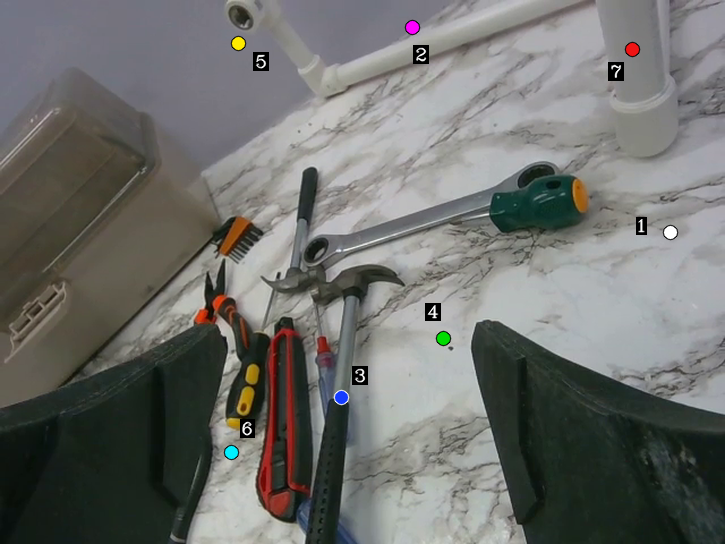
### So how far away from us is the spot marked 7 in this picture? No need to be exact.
approximately 23 cm

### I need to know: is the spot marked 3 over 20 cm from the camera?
yes

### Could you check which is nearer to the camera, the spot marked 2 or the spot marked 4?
the spot marked 4

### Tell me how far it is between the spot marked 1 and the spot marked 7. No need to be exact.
approximately 10 cm

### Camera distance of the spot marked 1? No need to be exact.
approximately 26 cm

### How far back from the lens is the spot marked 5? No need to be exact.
approximately 57 cm

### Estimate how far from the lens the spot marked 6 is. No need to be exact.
approximately 36 cm

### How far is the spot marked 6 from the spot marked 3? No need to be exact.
approximately 13 cm

